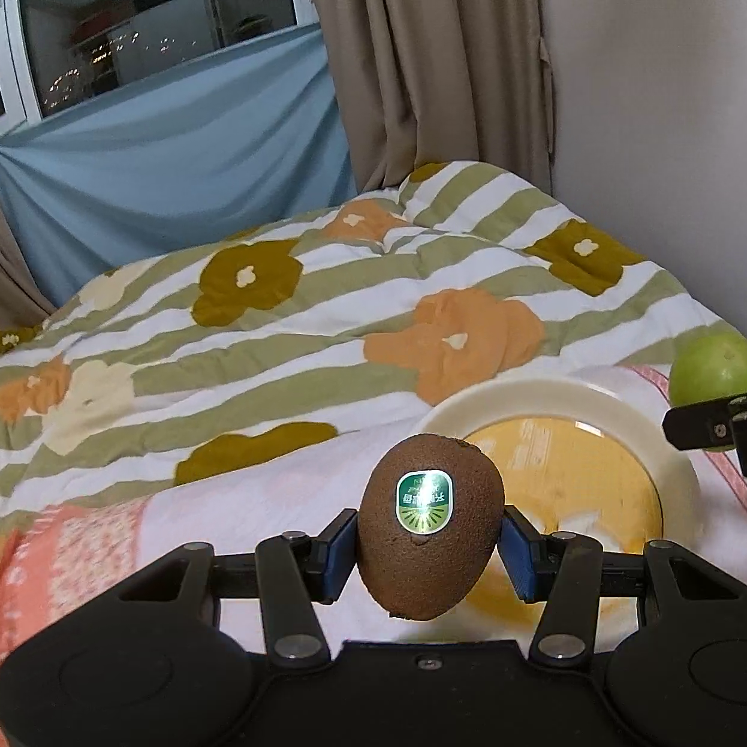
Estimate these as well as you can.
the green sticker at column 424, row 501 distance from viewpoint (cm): 13.1
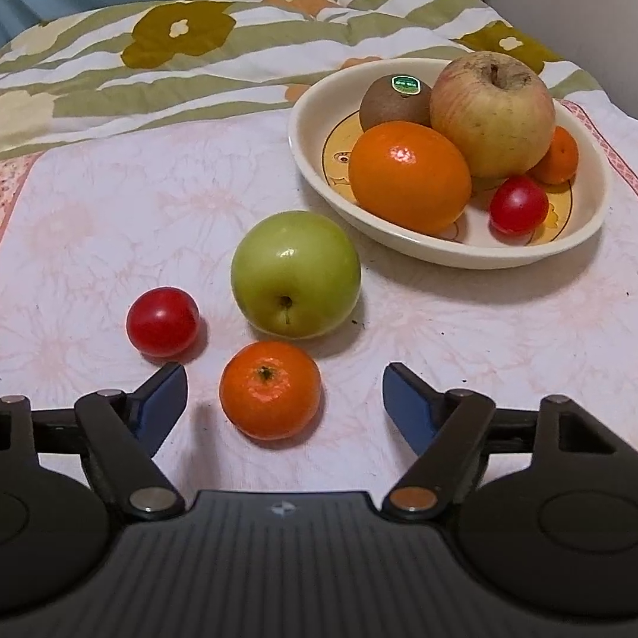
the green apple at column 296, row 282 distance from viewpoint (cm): 17.0
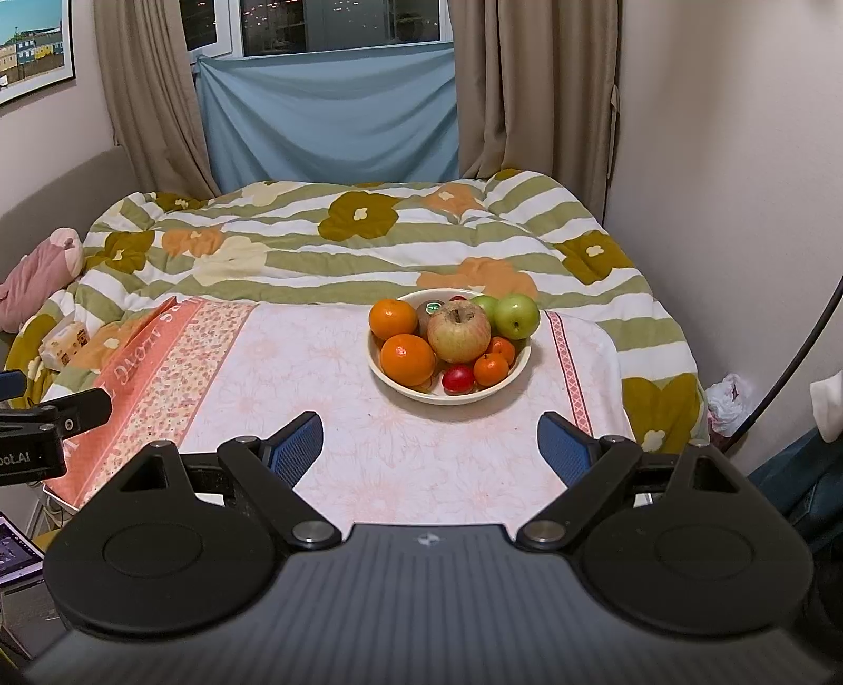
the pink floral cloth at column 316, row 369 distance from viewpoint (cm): 47.9
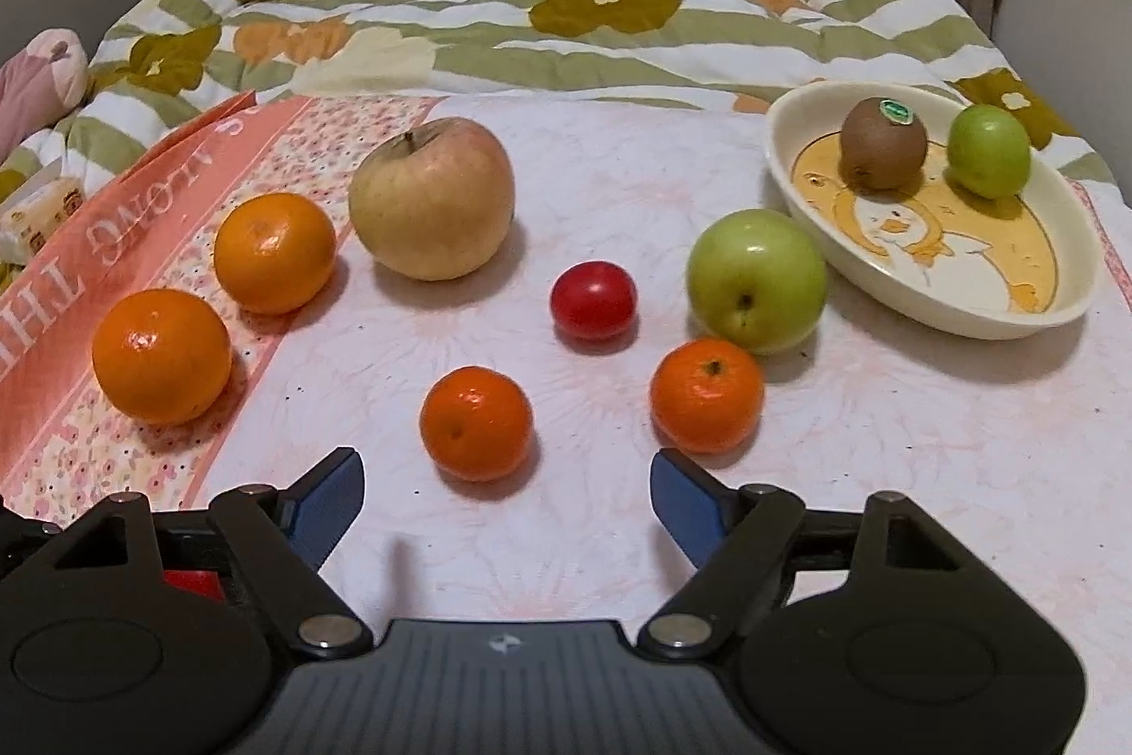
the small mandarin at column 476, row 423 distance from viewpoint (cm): 18.2
